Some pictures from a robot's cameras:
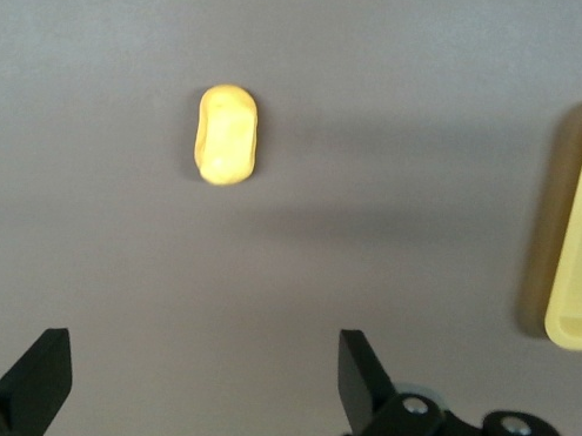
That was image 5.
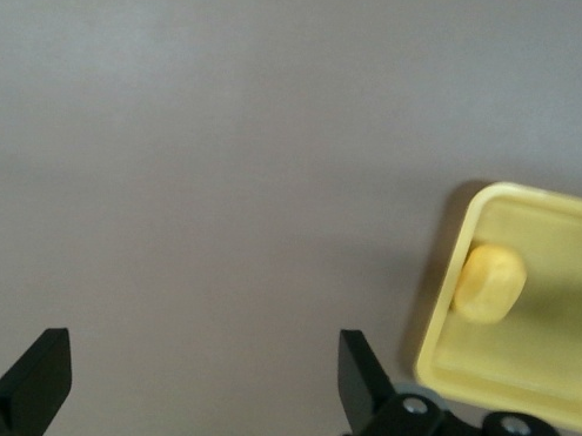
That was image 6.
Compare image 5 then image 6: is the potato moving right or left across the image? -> right
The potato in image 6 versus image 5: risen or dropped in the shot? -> dropped
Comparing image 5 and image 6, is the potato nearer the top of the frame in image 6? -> no
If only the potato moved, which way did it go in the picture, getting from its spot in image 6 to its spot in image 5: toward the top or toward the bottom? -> toward the top
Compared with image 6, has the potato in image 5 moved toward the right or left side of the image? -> left
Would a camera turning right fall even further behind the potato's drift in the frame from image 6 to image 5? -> yes
